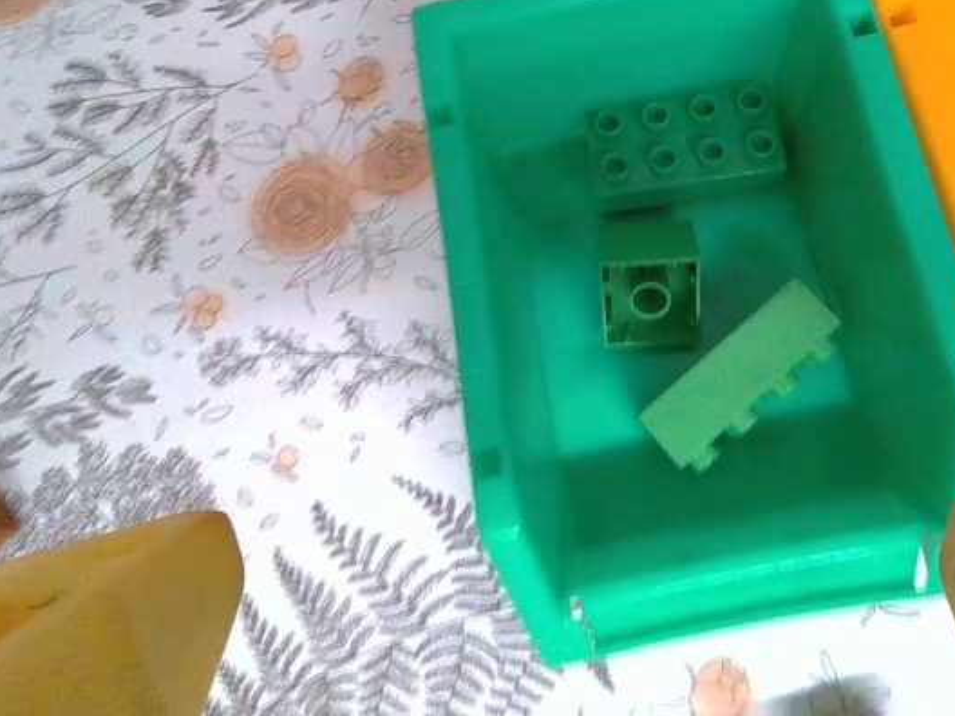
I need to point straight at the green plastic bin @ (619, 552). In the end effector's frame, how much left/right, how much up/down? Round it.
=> 0.01 m right, then 0.09 m down
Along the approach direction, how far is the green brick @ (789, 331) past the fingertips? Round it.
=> Around 0.11 m
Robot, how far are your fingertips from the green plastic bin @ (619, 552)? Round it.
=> Around 0.12 m
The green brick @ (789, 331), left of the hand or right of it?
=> Right
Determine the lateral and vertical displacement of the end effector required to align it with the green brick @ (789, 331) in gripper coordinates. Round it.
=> 0.06 m right, then 0.03 m down
